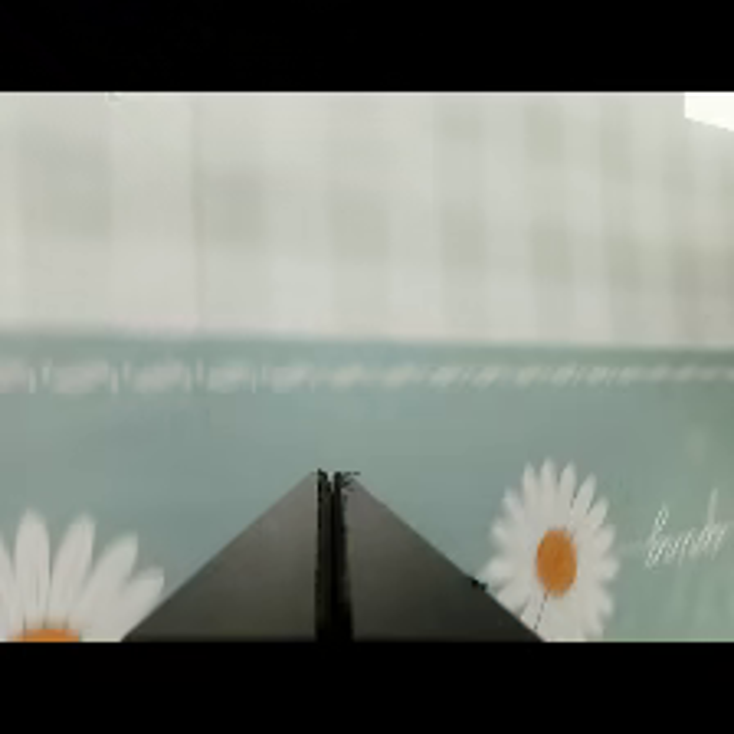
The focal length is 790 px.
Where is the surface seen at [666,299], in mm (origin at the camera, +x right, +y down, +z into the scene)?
(243, -60, 588)

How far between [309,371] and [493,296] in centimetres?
14.3

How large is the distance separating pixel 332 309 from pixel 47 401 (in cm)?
15.1

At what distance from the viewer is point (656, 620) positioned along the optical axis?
1.792 feet

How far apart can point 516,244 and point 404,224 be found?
0.301 ft

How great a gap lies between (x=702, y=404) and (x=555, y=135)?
24.1 cm

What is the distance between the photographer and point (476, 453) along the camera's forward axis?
462 mm

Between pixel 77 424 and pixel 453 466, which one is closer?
pixel 77 424

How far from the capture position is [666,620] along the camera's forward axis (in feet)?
1.81

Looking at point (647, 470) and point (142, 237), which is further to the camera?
point (647, 470)

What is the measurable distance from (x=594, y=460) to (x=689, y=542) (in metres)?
0.12

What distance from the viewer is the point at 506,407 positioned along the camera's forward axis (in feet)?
1.57

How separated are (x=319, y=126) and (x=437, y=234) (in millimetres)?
94

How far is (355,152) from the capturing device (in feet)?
1.39

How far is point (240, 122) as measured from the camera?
381 millimetres

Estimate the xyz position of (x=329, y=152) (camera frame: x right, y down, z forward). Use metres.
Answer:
(-0.007, -0.119, 0.412)

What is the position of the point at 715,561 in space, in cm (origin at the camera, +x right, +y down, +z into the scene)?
(28.3, 13.8, 59.5)

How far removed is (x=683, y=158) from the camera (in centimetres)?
61.4

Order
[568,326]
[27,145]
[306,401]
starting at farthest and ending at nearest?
[568,326]
[306,401]
[27,145]

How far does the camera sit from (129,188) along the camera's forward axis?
34.7 cm

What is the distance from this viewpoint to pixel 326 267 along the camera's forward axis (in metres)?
0.41

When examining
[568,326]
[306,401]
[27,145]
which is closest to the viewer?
[27,145]

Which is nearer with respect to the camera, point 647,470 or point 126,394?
point 126,394
